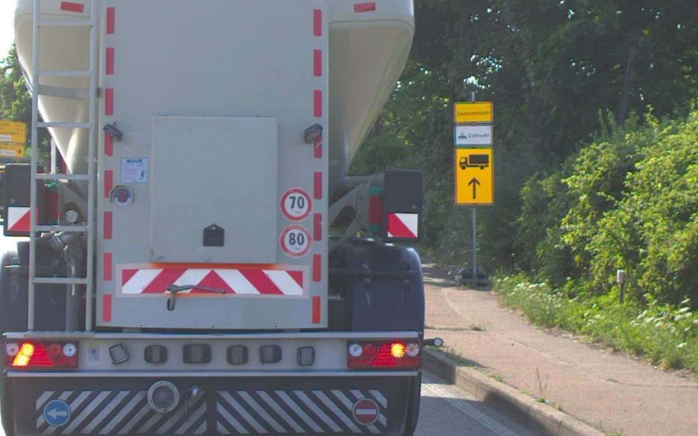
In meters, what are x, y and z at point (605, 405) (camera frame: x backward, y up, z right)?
(-14.42, -1.27, 1.75)

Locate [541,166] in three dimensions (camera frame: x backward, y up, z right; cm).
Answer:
(-3648, 88, 333)

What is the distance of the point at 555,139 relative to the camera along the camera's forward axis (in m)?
36.2

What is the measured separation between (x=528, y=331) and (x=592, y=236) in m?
4.19

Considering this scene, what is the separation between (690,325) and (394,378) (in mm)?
8989

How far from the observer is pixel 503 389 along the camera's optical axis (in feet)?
52.0

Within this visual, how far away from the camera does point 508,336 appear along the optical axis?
21.7 meters

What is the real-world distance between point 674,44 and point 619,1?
4.76m

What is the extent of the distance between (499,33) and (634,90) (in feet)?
19.9

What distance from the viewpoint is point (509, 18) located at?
1392 inches

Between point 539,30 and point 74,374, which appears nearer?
point 74,374

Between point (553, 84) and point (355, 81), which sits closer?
point (355, 81)

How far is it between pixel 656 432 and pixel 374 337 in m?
1.91

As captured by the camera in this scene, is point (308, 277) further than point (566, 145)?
No

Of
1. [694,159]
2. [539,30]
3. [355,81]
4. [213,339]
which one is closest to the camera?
[355,81]

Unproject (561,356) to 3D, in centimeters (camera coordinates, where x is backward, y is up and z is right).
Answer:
(-1903, -125, 192)

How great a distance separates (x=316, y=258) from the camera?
1209cm

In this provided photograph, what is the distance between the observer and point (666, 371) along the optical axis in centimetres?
1755

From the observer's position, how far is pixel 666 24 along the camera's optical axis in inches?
1404

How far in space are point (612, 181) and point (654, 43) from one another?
734 centimetres

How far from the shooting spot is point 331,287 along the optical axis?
12.1 m

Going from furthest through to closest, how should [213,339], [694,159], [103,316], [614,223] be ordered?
1. [614,223]
2. [694,159]
3. [213,339]
4. [103,316]

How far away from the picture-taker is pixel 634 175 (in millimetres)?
25827
